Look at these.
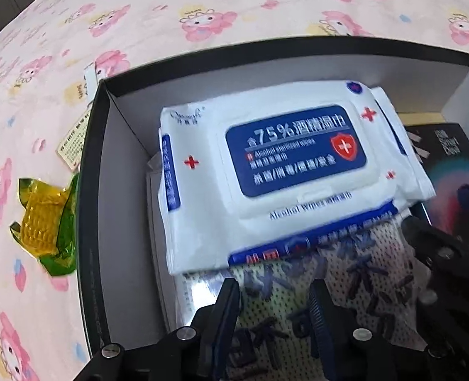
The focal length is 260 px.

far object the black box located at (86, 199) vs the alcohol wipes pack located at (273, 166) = alcohol wipes pack
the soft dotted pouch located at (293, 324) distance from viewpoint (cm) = 12.1
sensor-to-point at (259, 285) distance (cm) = 13.1
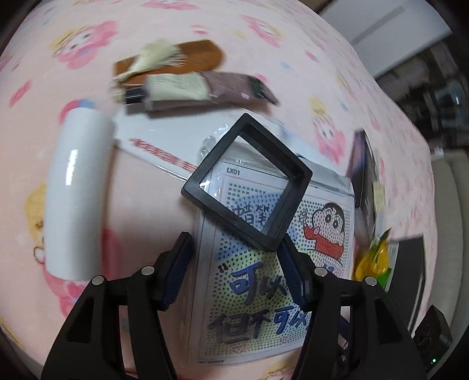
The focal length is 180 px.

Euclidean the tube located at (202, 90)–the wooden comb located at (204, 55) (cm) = 6.4
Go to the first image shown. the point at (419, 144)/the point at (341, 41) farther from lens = point at (419, 144)
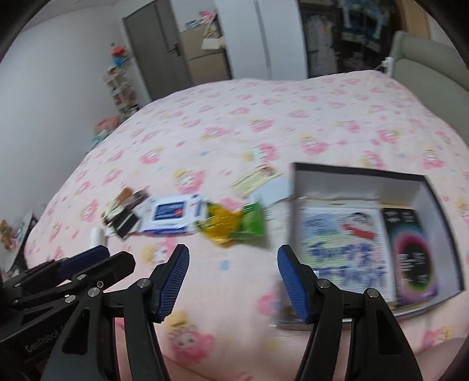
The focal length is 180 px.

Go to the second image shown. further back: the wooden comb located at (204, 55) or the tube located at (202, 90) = wooden comb
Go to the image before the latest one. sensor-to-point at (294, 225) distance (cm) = 13.4
